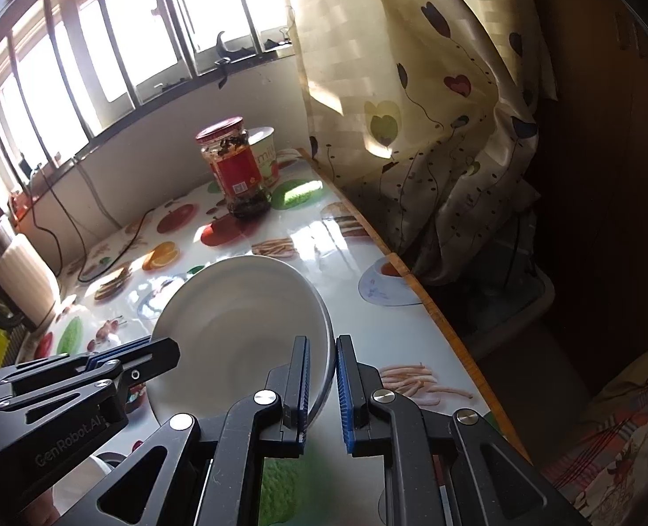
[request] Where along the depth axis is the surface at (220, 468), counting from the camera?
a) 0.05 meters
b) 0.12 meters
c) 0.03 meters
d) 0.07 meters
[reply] a
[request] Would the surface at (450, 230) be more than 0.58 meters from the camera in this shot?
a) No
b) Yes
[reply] a
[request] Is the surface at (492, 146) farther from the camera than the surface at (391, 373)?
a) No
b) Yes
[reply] b
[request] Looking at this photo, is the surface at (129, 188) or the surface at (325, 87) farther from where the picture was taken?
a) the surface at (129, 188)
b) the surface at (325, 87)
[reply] a
